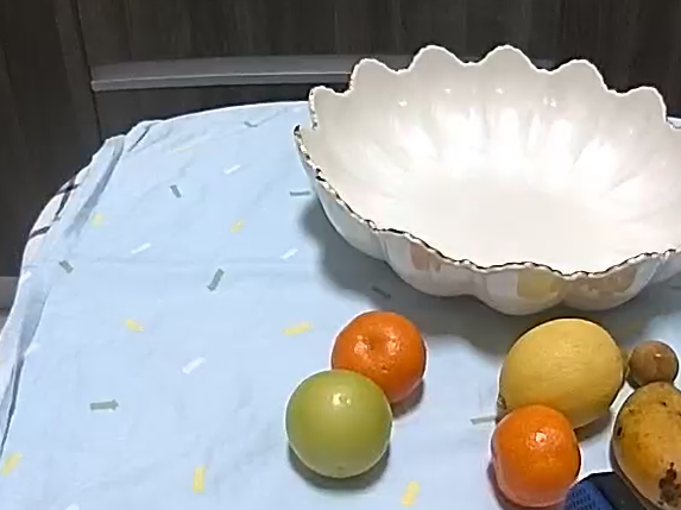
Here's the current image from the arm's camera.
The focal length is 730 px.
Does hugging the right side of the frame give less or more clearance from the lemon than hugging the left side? less
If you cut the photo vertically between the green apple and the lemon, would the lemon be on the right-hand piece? yes
